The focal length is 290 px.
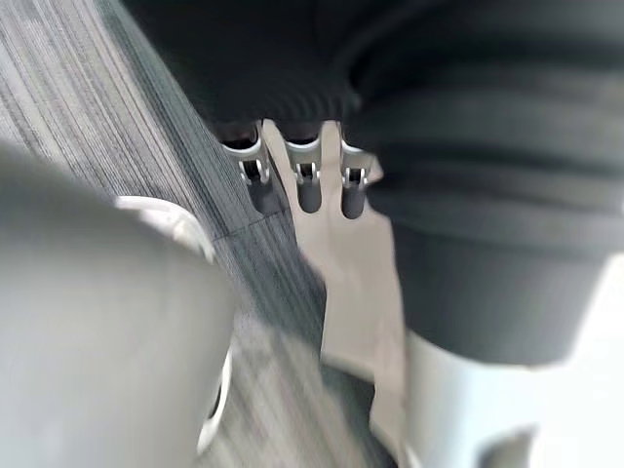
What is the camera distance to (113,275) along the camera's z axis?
0.449 feet

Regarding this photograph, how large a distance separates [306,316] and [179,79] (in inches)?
23.98

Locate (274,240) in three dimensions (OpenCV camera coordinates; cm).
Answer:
(-9.7, -0.6, 62.5)

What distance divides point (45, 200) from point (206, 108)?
10.1cm

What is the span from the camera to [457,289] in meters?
0.067

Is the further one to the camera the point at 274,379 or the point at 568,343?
the point at 274,379

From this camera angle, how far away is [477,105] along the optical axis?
0.161ft

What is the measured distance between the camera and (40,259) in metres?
0.116

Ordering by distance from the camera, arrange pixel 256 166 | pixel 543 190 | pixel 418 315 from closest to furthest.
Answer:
pixel 543 190
pixel 418 315
pixel 256 166

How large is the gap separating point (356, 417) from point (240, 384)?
11.33 inches

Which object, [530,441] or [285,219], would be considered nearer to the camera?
[530,441]

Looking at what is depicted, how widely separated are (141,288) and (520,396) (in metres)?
0.159

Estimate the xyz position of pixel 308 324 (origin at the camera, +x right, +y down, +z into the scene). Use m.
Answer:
(-0.025, 0.180, 0.653)

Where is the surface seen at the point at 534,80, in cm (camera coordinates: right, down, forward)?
(3.3, -2.5, 4.6)

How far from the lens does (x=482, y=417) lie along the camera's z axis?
0.248 feet

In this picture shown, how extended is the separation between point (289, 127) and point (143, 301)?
11.1cm

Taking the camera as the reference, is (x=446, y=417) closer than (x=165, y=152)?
Yes

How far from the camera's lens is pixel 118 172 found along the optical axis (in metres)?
0.533

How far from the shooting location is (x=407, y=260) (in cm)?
7.3

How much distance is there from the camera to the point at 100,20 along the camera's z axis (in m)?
0.518

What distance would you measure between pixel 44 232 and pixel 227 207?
47.8 centimetres

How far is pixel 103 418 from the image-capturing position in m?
0.117

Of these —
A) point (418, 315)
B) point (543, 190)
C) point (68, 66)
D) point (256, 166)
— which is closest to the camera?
point (543, 190)
